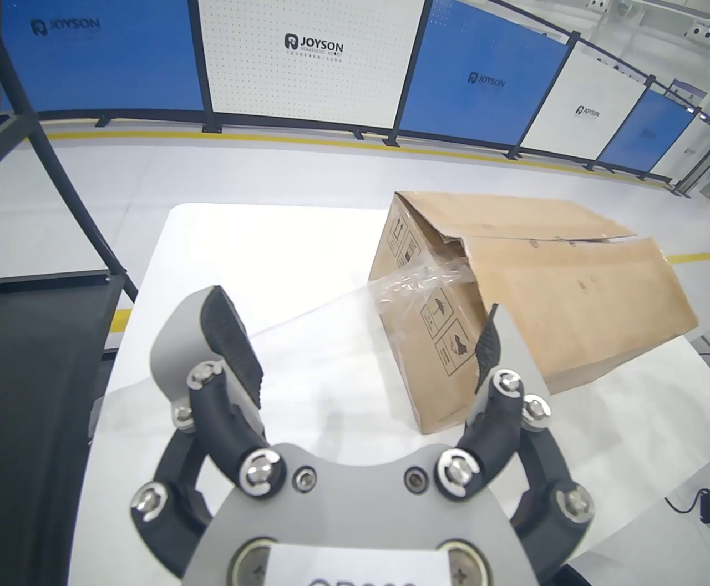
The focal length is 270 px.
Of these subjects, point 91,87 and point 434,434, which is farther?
point 91,87

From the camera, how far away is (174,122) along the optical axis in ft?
6.306

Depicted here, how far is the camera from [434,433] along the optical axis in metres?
0.304

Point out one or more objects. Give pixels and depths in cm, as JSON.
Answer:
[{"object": "box", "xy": [533, 277], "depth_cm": 23.6}]

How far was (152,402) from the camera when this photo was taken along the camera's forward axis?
0.864 feet

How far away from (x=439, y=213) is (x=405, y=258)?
5.8cm

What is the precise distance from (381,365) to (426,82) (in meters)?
2.571

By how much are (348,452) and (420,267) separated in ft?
0.681

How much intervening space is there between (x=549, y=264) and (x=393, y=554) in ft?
0.917

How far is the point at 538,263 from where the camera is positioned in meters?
0.247

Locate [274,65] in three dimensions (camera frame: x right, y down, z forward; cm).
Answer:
(-60.7, -158.6, 176.7)

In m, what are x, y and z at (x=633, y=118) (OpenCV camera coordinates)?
(3.325, -2.138, 2.861)

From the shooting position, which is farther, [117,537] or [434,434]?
[434,434]

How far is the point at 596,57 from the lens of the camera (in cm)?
222.0

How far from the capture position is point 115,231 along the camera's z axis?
3.867 ft

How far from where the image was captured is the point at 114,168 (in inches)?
57.74

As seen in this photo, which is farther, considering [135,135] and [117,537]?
[135,135]

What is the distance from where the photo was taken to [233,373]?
8.6cm
